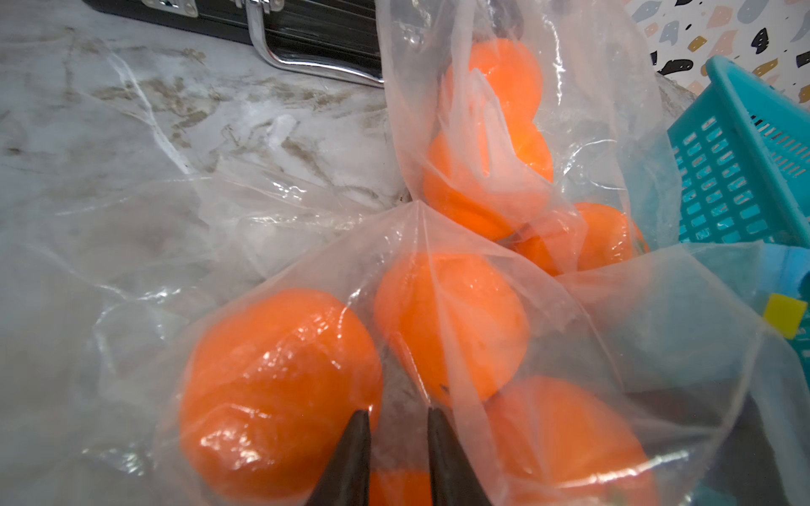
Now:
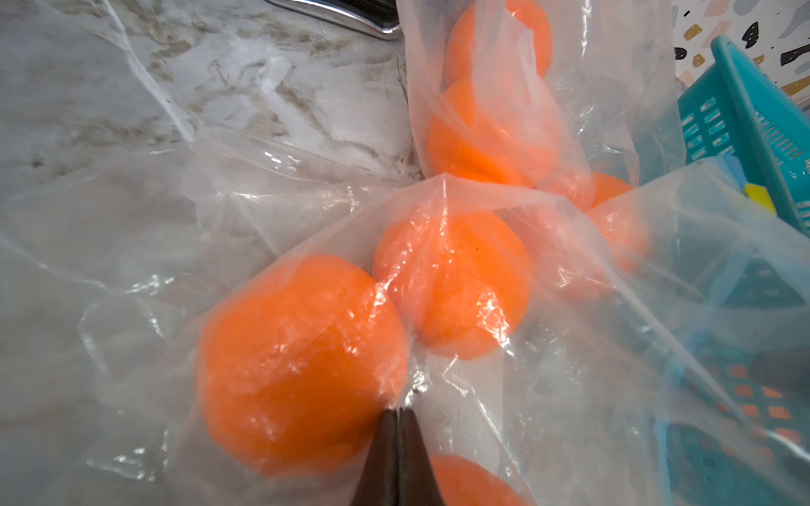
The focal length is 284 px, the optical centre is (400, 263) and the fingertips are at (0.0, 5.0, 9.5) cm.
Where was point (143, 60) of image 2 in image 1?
[166, 132]
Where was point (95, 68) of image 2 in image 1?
[125, 143]
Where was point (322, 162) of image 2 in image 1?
[325, 193]
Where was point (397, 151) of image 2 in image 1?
[396, 191]
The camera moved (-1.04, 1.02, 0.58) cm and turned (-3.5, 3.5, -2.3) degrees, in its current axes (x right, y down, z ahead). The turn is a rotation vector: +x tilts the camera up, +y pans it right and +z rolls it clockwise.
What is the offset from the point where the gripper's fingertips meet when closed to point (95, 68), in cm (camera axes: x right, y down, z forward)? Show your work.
Match in image 1: (125, 143)
Lens distortion: small, but non-square pixels can throw off triangulation
Depth ~ 13.0 cm
Right of the camera ~ -13.9 cm
Down from the camera ~ -8.4 cm
From the fingertips = (right, down, depth) - fingertips = (-13.9, -8.4, 13.0) - (0.0, 5.0, 9.5) = (-13.9, -13.4, 3.5) cm
Between the fingers? no
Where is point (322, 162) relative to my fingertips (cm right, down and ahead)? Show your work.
Match in image 1: (325, 193)
Lens distortion: small, but non-square pixels can throw off triangulation
Depth ~ 16.2 cm
Right of the camera ~ -4.5 cm
Down from the camera ~ -5.4 cm
From the fingertips = (right, down, depth) - fingertips = (-4.5, -5.4, 16.2) - (0.0, 5.0, 9.5) = (-4.5, -10.4, 6.7) cm
Between the fingers? no
